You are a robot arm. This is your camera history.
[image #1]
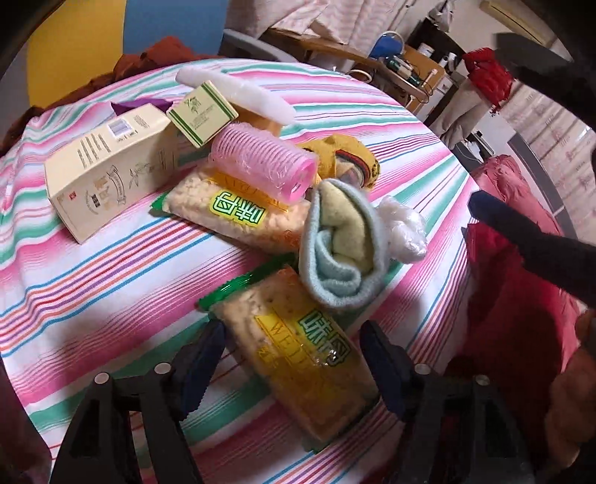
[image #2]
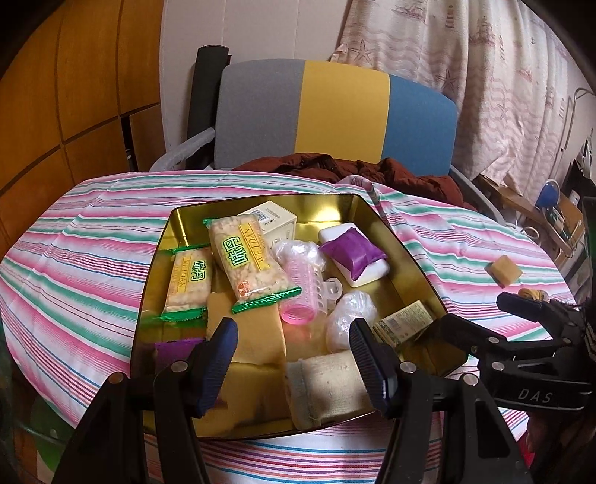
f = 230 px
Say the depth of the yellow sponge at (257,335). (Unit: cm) 17.8 centimetres.
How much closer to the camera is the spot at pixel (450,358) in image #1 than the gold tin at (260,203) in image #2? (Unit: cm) 15.5 centimetres.
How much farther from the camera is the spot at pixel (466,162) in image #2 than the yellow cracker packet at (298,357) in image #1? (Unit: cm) 72.2 centimetres.
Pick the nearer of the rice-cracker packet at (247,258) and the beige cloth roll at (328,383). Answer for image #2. The beige cloth roll.
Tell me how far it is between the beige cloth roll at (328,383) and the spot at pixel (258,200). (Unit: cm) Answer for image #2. 24.7 centimetres.
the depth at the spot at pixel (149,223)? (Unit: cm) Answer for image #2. 33.9 centimetres.
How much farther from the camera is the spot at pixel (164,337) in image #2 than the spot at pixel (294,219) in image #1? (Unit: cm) 5.4 centimetres.
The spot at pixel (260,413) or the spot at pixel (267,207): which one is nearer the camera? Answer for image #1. The spot at pixel (260,413).
